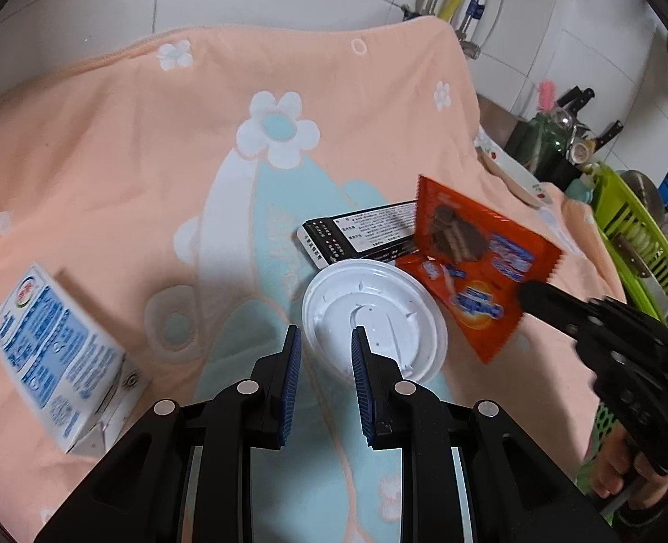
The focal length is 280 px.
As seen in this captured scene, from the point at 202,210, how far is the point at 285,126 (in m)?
0.139

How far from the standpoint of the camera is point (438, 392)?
16.1 centimetres

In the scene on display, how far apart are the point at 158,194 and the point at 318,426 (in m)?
0.217

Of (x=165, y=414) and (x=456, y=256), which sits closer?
(x=165, y=414)

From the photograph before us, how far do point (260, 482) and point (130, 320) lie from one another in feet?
0.400

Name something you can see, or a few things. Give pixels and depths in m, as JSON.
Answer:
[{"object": "white lid", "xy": [373, 307], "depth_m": 0.188}, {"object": "peach blanket", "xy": [99, 154], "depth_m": 0.154}]

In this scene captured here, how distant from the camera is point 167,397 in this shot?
4.72 inches

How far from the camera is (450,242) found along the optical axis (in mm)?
172

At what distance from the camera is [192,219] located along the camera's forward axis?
20.1cm

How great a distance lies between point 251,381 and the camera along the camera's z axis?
0.271 feet

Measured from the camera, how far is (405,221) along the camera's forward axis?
0.230 metres

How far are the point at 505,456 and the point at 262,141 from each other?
0.307m

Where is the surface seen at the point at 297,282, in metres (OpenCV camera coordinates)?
(-0.025, 0.008, 0.190)

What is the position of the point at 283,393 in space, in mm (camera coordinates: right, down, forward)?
(-15, 38, 80)

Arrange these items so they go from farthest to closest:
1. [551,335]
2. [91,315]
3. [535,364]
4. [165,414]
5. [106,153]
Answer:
1. [551,335]
2. [535,364]
3. [106,153]
4. [91,315]
5. [165,414]

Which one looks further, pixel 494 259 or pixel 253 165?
pixel 253 165

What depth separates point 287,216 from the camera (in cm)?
22.9

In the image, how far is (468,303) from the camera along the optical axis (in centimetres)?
16.5
